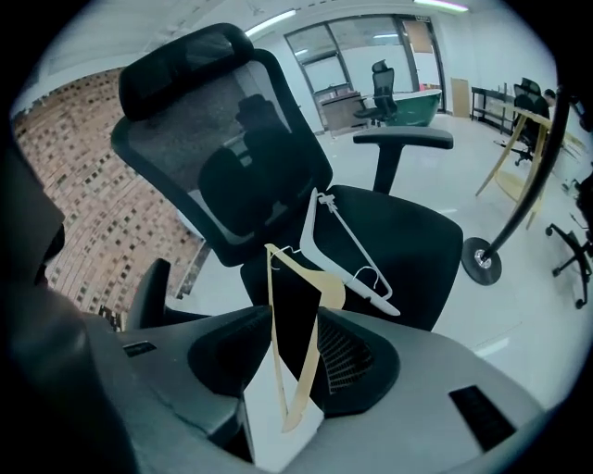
- What's the depth of point (193, 269) in this frame in feet? Answer in JSON.
- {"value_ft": 5.5}
- Let me know the depth of point (210, 266). Give it in feet. Answer in JSON.
- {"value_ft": 5.8}
- What's the distance from my viewpoint to point (348, 176) in feet? Answer in JSON.
- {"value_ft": 6.8}
- Is point (227, 303) nearer the camera than point (410, 178), or is it the reverse? Answer in JSON.
- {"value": "point (227, 303)"}
